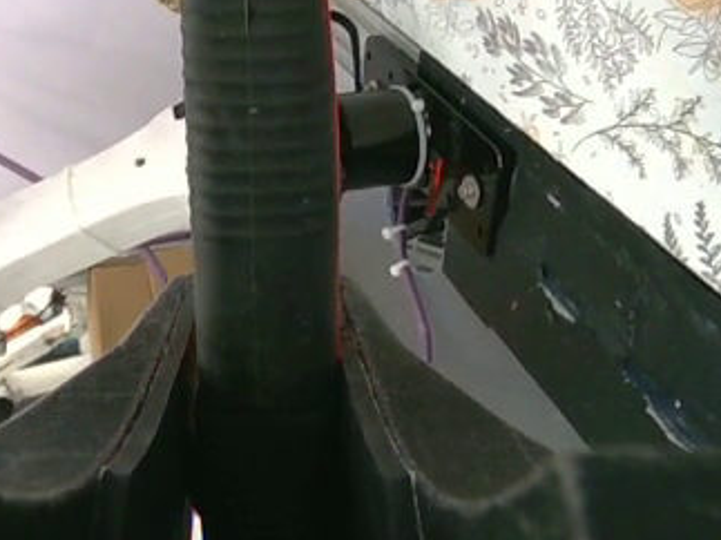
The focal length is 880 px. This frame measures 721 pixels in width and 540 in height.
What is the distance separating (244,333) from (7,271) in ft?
1.543

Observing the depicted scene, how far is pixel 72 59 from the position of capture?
0.754m

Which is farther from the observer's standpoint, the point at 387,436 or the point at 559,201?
the point at 559,201

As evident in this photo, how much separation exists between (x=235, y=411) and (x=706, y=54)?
28.8 cm

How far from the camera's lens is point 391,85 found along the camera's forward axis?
0.593m

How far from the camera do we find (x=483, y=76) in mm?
488

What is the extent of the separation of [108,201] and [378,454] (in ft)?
1.497

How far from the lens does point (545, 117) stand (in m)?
0.437

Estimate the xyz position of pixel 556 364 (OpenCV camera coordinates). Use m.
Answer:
(0.099, 0.047, 0.464)

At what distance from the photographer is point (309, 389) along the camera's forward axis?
0.100 meters

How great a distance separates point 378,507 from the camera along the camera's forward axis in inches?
3.07

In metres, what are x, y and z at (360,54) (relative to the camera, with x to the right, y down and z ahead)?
(0.000, -0.160, 0.641)

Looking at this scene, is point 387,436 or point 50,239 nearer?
point 387,436

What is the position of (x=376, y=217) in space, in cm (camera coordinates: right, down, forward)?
(1.1, -4.1, 67.3)

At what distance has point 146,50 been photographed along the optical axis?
2.542 ft

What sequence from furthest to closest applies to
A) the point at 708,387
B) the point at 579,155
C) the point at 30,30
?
the point at 30,30, the point at 579,155, the point at 708,387

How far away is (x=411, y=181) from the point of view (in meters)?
0.564

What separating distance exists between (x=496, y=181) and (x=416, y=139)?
0.248 ft

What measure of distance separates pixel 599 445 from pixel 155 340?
364mm

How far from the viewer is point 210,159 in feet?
0.302

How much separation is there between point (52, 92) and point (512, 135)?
47.0cm

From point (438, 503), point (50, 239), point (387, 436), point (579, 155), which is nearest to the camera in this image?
point (438, 503)

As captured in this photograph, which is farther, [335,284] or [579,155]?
[579,155]
